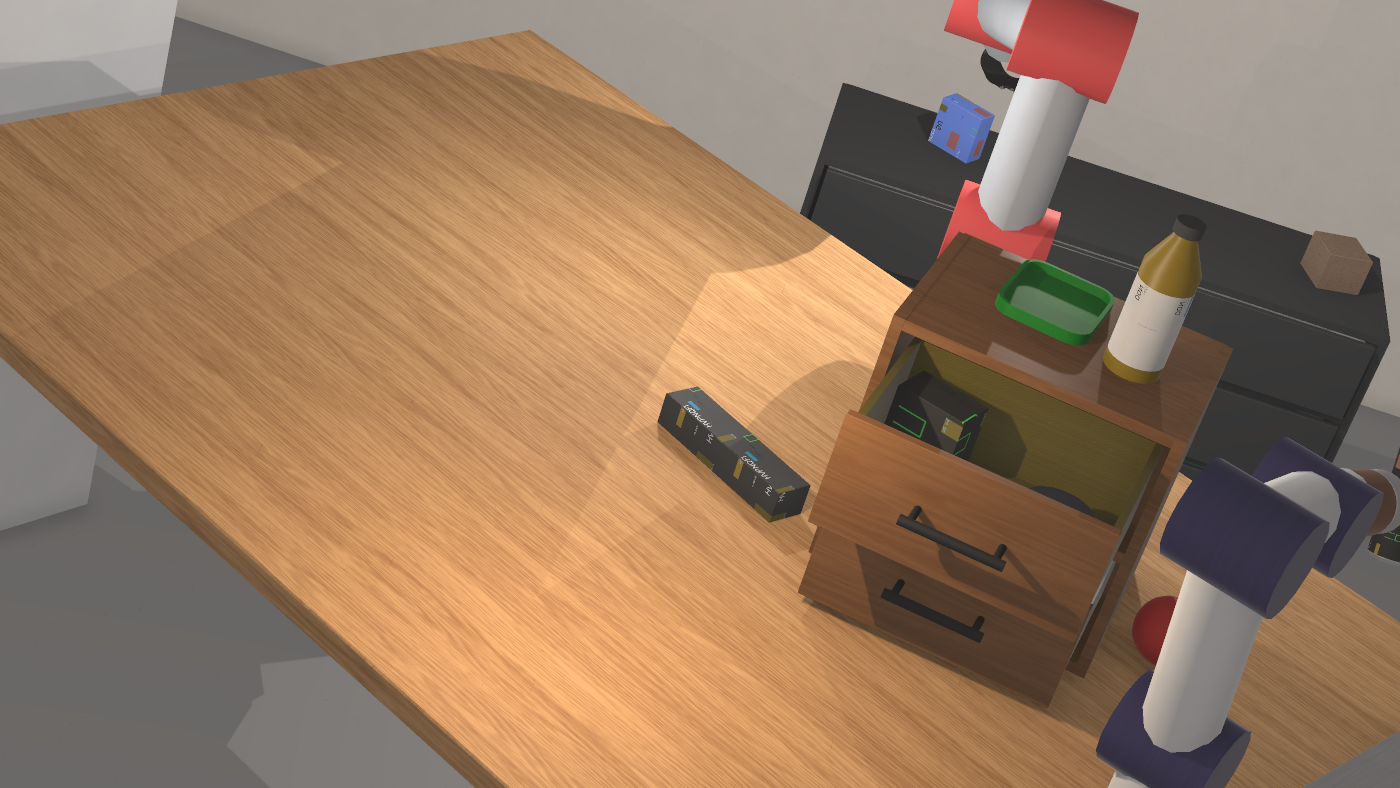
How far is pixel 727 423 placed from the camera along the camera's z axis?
281.6 cm

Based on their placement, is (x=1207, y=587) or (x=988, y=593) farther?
(x=988, y=593)

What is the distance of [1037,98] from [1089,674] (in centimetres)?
67.8

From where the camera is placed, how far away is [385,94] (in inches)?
131.71

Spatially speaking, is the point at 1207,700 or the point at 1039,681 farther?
the point at 1039,681

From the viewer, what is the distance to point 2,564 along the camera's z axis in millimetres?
3780

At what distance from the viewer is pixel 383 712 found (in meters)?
3.731

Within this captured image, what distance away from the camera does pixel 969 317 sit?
102.77 inches

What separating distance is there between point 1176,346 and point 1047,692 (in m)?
0.390

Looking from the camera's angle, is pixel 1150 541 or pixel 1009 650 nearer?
pixel 1009 650

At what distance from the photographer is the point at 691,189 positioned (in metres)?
3.352

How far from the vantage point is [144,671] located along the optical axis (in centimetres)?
366.7

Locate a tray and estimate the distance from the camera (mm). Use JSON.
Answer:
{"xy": [1055, 302], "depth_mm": 2683}

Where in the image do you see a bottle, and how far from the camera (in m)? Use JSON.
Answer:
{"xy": [1157, 304], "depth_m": 2.544}

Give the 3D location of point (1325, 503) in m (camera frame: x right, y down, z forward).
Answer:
(0.552, 0.097, 2.296)

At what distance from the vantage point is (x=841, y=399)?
9.859ft

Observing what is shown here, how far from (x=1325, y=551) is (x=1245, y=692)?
1.278 feet

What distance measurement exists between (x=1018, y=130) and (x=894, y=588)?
26.05 inches

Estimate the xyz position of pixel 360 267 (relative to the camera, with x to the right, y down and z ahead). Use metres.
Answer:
(-0.387, -0.144, 2.963)
